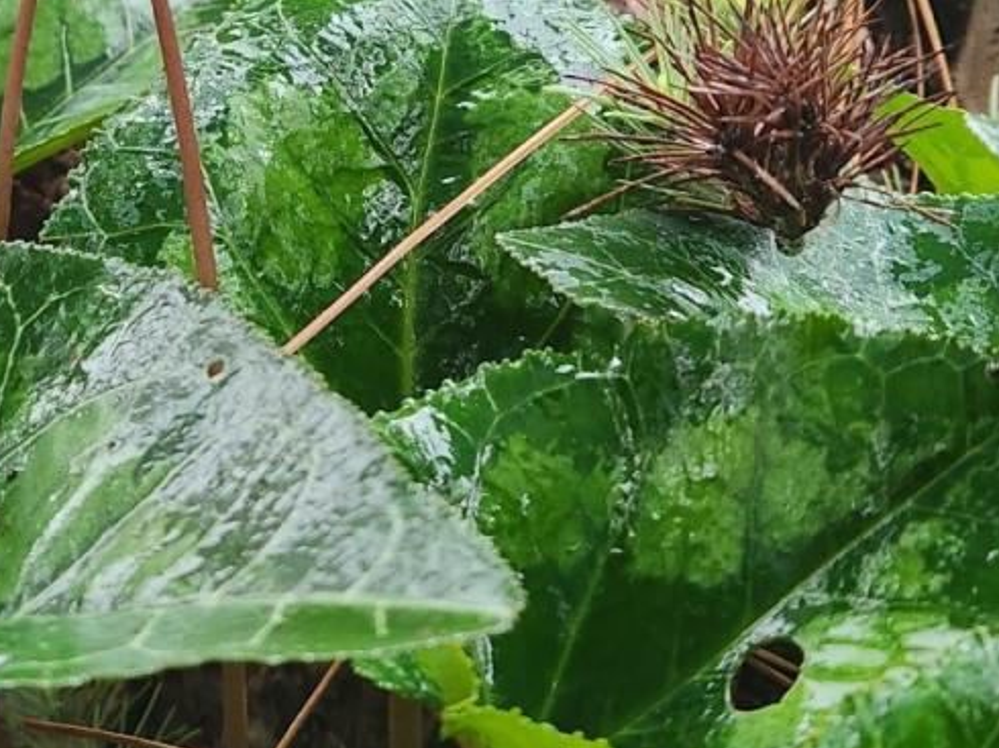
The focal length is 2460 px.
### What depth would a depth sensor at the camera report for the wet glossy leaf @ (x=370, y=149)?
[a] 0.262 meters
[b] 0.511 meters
a

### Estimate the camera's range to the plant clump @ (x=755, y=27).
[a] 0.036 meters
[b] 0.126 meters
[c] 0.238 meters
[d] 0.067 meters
c

